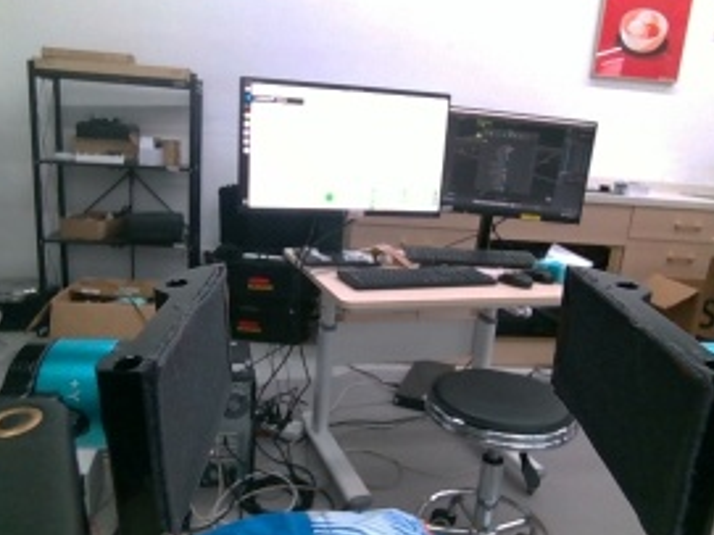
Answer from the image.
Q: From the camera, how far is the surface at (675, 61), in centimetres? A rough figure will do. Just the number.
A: 314
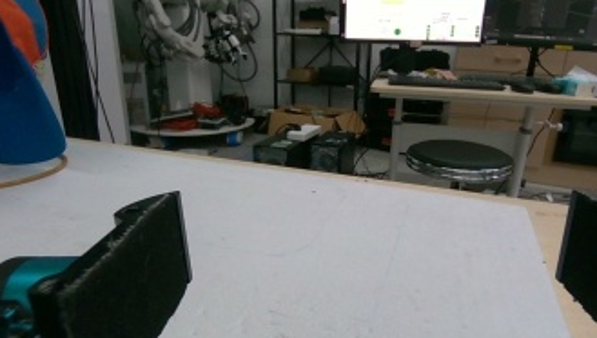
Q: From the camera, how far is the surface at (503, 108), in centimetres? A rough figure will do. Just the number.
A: 222
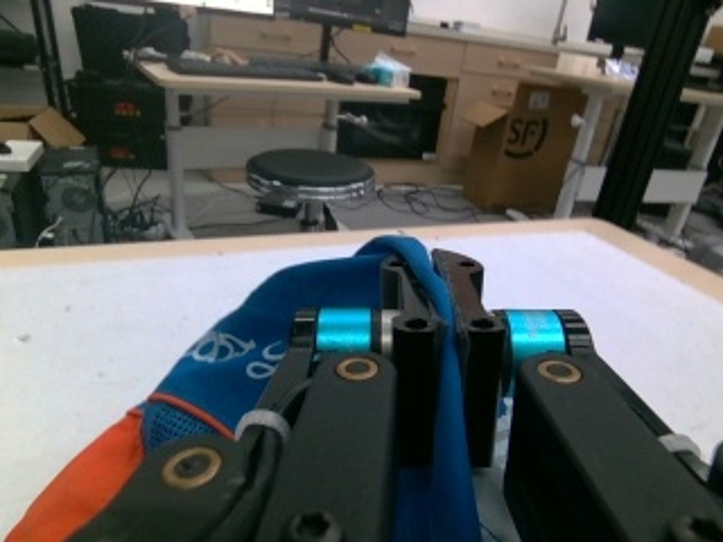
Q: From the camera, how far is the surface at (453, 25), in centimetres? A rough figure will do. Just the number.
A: 263
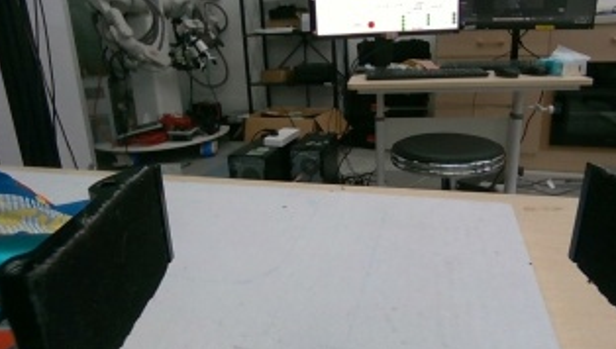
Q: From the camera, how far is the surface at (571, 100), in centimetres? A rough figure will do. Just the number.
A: 224
